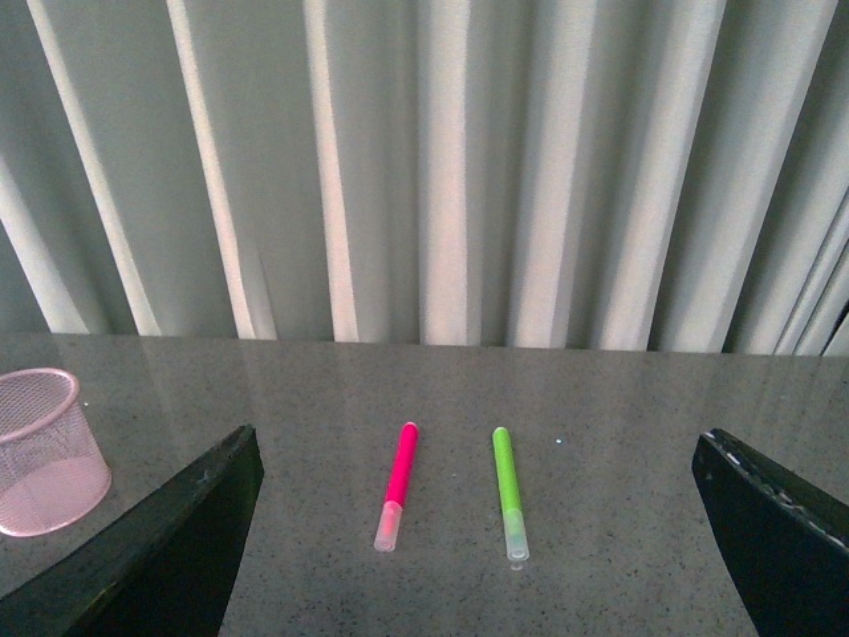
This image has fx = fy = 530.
**Question:** Forward gap along the approach axis between gripper tips and the pink pen at column 395, row 491? Roughly is fine. Write numbers in words.
**Answer:** twenty-three centimetres

**Question:** Does the end effector have to travel left to line up with the pink pen at column 395, row 491?
**Answer:** yes

**Question:** Which vertical way does the arm shift, in its camera's picture, to aim straight at the pink pen at column 395, row 491?
**Answer:** down

